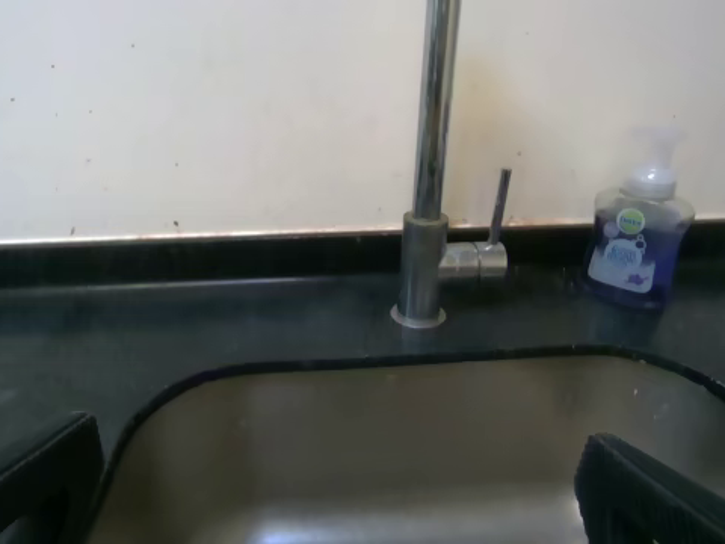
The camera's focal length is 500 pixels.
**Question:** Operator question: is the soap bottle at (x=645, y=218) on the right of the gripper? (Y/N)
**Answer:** Y

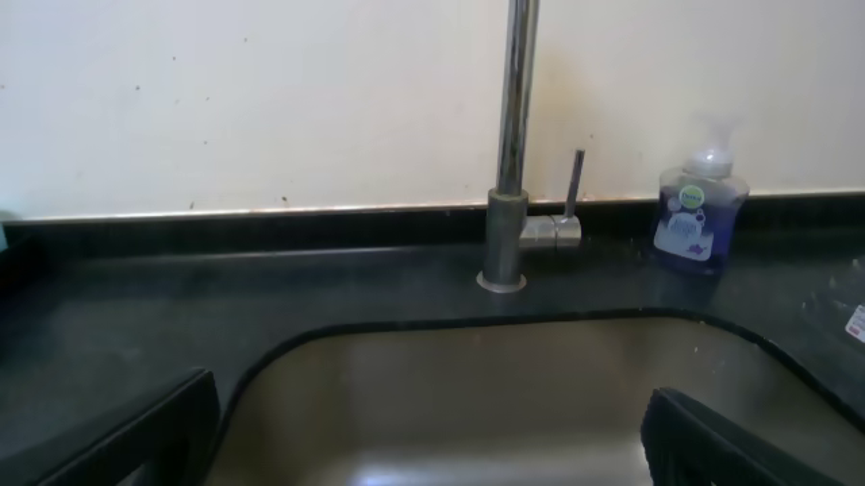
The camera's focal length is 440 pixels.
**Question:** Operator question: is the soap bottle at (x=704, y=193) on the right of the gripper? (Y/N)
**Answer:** Y

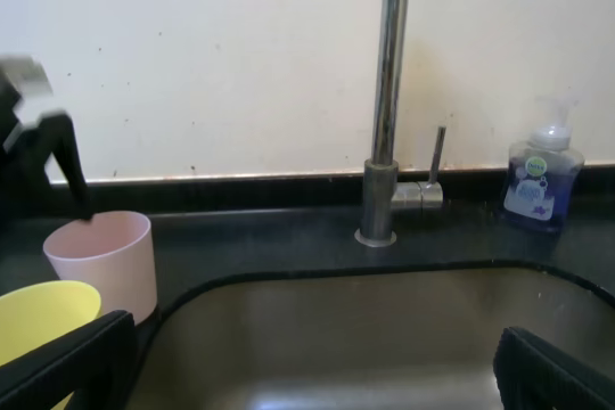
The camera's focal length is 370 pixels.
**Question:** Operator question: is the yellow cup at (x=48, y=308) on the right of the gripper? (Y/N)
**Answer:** N

